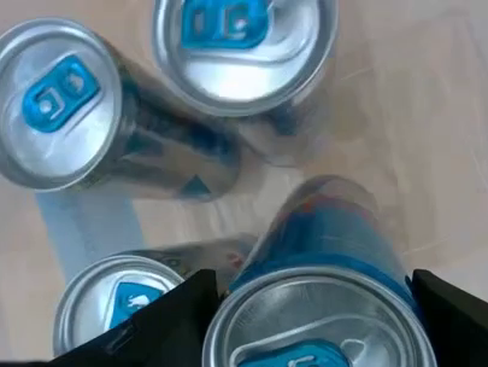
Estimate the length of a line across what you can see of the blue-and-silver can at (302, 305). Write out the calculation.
Real size ≈ 3.8 cm
Edges: (222, 306), (415, 304)
Size in the image = √((415 − 222)² + (306 − 304)²) = 193 px
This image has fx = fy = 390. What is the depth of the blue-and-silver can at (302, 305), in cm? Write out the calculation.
Distance from the camera = focal length × real size / size in the image = 390 × 3.8 / 193 = 7.7 cm
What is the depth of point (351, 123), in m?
0.226
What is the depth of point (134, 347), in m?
0.064
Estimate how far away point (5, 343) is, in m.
0.274
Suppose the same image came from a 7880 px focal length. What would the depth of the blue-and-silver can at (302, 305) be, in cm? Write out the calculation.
Distance from the camera = focal length × real size / size in the image = 7880 × 3.8 / 193 = 155.2 cm
